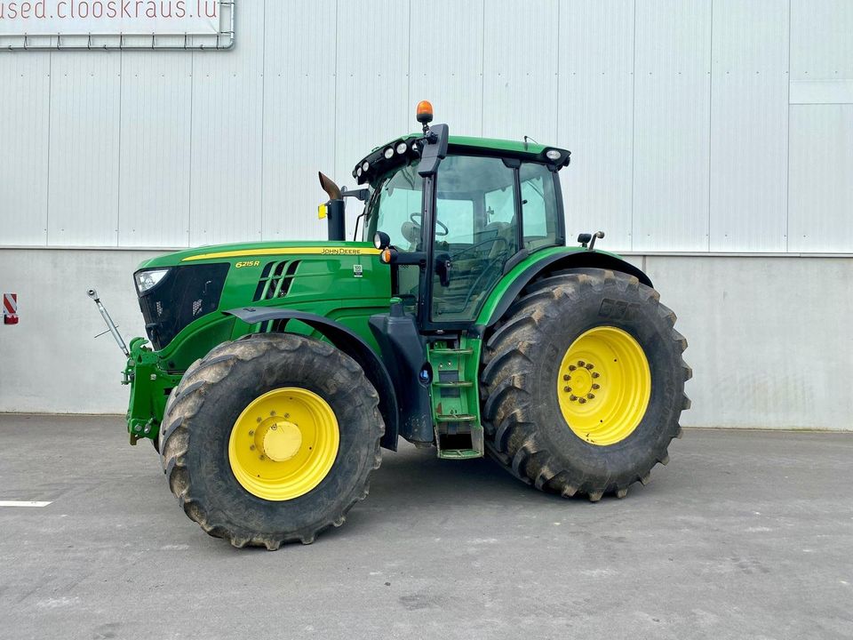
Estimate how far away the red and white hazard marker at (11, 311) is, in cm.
799.2
